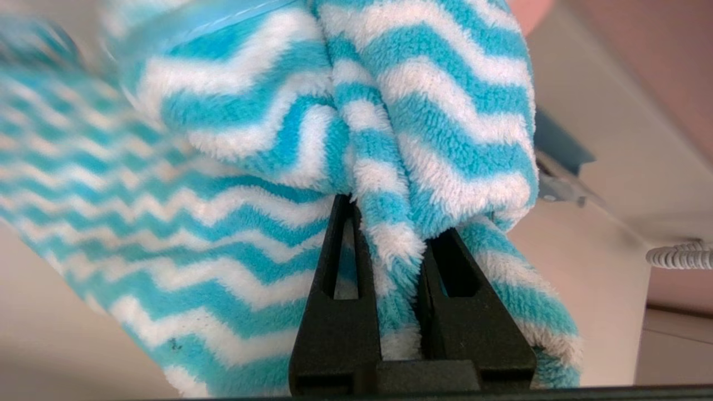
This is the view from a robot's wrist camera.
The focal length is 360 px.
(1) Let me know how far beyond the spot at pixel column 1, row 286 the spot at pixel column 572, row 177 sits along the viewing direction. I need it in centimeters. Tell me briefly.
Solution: Approximately 11.4 centimetres.
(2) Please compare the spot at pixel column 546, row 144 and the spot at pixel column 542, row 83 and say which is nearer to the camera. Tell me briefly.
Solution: The spot at pixel column 542, row 83 is closest.
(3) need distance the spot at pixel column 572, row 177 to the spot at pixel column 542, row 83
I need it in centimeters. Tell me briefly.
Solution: The distance is about 13.1 centimetres.
